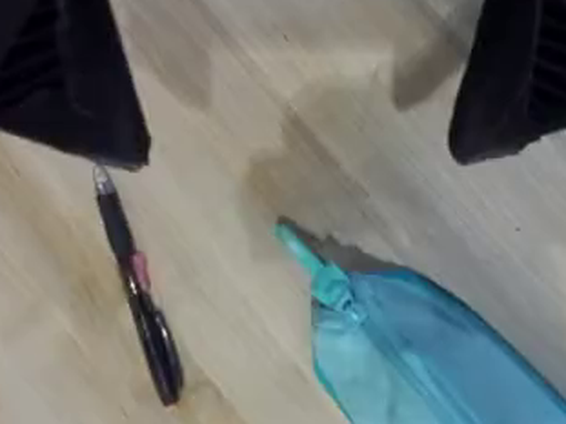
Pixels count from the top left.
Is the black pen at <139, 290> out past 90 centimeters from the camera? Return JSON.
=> {"answer": false}
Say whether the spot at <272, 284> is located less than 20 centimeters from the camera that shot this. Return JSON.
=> {"answer": false}
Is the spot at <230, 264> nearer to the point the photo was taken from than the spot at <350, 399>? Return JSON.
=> {"answer": false}
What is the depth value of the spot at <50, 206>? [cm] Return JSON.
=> {"answer_cm": 39.0}
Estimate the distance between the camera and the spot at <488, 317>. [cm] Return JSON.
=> {"answer_cm": 35.6}
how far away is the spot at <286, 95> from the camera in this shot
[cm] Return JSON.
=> {"answer_cm": 35.6}
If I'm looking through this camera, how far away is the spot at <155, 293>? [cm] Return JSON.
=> {"answer_cm": 38.7}
